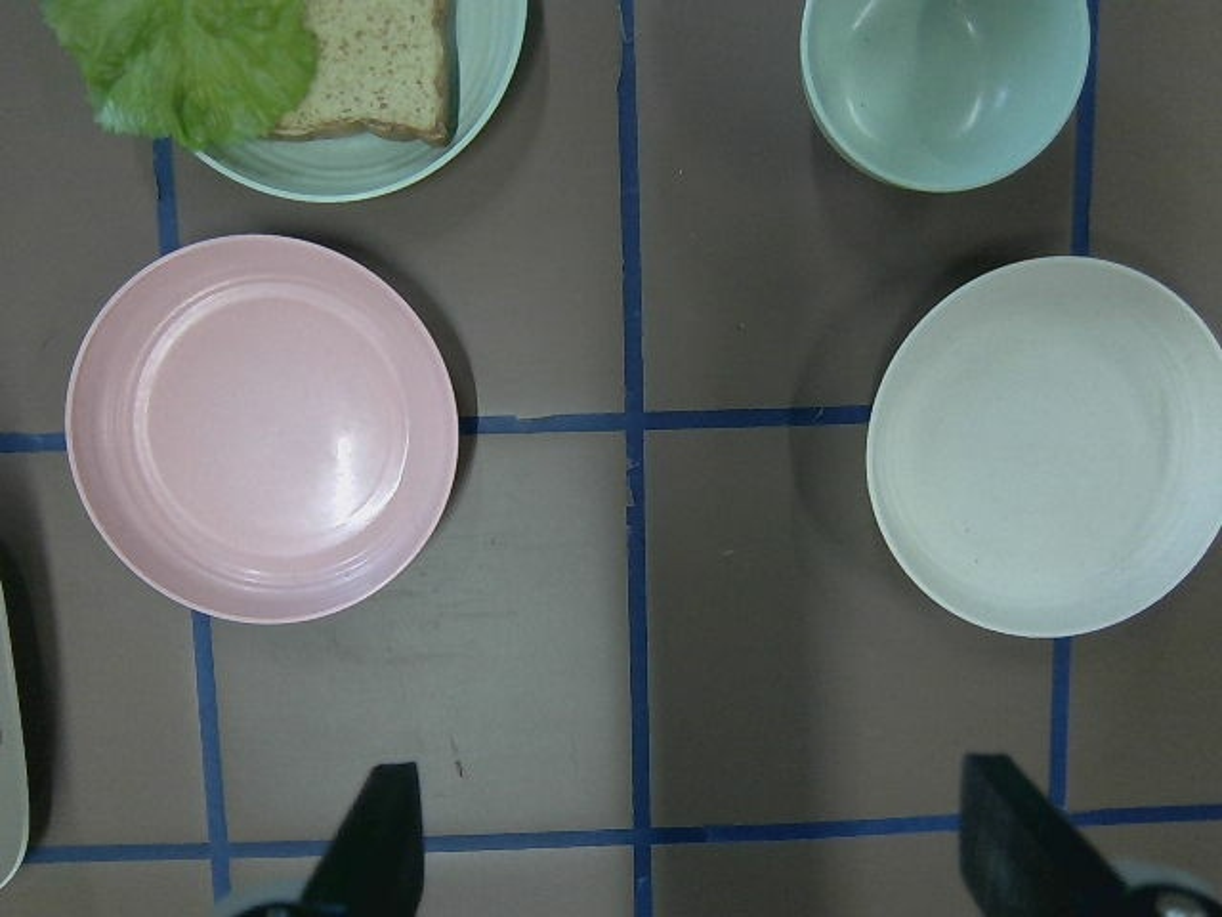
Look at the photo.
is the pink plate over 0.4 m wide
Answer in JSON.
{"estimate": false}
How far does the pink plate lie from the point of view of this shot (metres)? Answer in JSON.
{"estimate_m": 0.475}
